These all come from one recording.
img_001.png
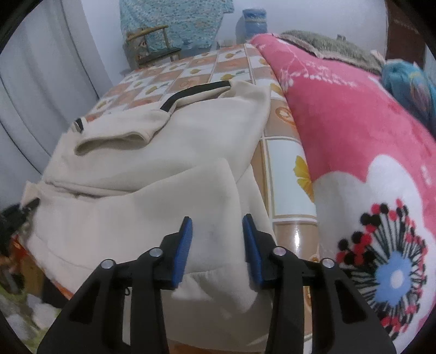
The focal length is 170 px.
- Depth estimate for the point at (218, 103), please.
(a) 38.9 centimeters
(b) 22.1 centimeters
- b
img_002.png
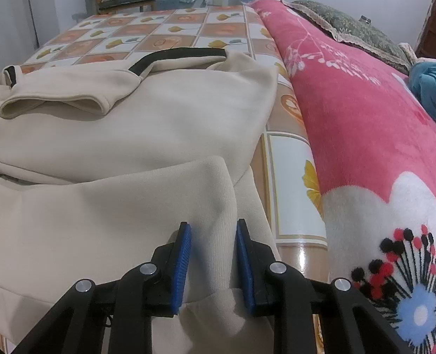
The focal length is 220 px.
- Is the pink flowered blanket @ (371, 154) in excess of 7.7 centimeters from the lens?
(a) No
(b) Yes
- b
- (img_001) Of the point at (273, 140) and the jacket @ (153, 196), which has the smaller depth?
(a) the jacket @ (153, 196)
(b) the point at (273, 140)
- a
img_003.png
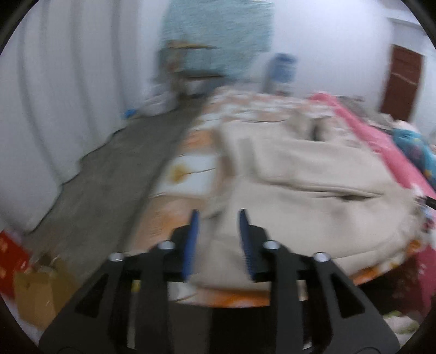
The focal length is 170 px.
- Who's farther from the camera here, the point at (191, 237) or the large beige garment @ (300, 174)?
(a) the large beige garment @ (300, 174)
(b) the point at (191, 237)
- a
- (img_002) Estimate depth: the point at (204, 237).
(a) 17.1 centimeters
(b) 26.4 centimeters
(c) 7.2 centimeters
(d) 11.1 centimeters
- d
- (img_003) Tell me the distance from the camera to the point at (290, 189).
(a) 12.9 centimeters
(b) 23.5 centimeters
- b
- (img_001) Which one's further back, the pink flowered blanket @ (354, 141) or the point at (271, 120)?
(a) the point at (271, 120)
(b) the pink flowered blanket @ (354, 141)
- a
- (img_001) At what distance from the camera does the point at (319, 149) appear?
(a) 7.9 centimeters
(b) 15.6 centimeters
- b
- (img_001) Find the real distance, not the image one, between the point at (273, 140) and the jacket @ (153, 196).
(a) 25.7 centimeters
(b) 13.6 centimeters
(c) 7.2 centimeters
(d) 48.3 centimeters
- b
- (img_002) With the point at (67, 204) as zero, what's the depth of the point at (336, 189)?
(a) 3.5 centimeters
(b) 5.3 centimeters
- a
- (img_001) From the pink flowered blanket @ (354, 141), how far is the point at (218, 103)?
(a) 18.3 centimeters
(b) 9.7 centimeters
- a
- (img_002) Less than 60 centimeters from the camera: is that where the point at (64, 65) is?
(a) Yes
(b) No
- a
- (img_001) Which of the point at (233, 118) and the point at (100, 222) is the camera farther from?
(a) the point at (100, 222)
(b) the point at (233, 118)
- b
